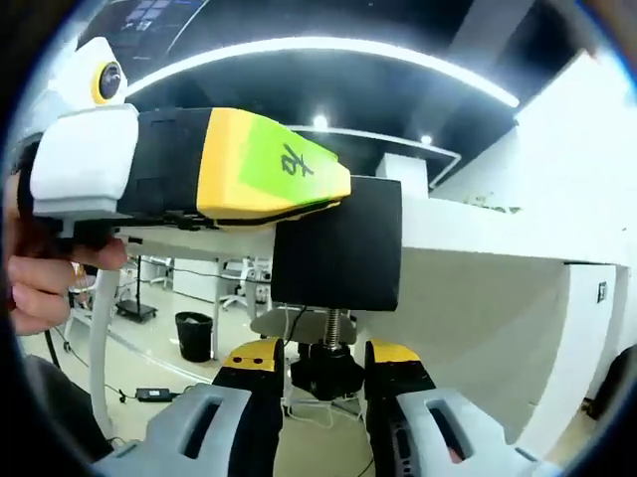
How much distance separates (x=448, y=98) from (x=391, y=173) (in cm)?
151.1

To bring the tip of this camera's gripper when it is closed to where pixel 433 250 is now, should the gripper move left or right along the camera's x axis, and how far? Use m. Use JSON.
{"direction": "right", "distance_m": 0.035}

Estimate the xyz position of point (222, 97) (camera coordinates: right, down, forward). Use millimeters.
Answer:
(-1488, -1990, 2196)

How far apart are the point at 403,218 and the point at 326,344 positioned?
2.63 inches

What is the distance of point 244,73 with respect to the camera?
1834mm

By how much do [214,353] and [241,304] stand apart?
148.2cm

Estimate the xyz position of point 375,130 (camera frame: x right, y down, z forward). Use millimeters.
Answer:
(726, -1650, 2853)

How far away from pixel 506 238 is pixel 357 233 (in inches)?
3.43

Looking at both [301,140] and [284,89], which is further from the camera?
[284,89]

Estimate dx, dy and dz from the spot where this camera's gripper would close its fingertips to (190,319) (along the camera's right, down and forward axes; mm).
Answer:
(-889, 462, 936)

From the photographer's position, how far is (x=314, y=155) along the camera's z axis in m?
0.058

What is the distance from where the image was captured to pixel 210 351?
104.3 centimetres

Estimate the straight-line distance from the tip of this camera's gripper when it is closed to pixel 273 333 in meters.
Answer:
0.818

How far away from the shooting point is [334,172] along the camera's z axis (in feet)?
0.210

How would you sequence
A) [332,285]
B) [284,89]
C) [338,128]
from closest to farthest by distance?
1. [332,285]
2. [284,89]
3. [338,128]

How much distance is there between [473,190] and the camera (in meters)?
2.768

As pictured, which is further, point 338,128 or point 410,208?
point 338,128

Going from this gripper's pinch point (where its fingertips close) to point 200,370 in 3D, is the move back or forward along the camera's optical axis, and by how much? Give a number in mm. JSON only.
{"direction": "forward", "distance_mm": 736}

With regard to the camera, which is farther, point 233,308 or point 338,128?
point 338,128

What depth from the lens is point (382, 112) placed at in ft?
8.114

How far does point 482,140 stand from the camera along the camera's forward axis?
2.471 m

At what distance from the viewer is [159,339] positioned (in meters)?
1.013

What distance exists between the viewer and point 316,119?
8.939 feet

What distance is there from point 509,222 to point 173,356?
153.0cm

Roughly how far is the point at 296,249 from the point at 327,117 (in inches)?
123.26

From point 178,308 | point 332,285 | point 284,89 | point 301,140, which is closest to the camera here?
point 301,140

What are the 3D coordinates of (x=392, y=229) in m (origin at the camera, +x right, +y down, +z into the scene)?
(0.025, -0.004, 0.080)
